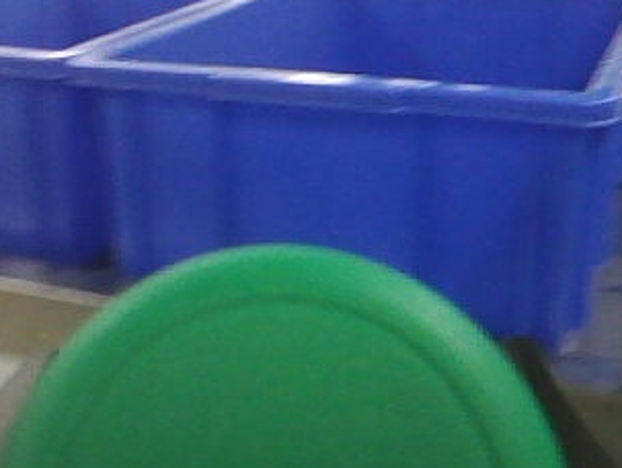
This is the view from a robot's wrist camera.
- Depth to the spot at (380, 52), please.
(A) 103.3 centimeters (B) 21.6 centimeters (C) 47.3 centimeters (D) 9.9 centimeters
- (A) 103.3 centimeters
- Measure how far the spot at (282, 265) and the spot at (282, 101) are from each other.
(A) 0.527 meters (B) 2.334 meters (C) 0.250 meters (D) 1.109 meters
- (A) 0.527 meters
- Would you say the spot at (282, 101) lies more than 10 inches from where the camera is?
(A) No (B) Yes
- (B) Yes
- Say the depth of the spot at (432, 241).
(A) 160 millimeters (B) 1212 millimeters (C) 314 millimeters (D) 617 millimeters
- (D) 617 millimeters
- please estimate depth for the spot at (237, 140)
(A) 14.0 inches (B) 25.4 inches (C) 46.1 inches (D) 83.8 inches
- (B) 25.4 inches
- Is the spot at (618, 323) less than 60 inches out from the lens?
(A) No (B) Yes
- (B) Yes
